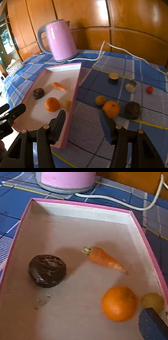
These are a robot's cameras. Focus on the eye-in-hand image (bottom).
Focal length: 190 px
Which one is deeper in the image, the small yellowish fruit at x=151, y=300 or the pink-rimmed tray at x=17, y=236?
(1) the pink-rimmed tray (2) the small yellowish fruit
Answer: 1
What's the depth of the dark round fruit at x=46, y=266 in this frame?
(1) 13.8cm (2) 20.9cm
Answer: 2
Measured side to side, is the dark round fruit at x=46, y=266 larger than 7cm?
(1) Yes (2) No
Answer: 2
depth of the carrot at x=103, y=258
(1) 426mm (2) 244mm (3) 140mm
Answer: 2
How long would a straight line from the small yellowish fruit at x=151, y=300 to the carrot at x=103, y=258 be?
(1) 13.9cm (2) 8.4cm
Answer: 2
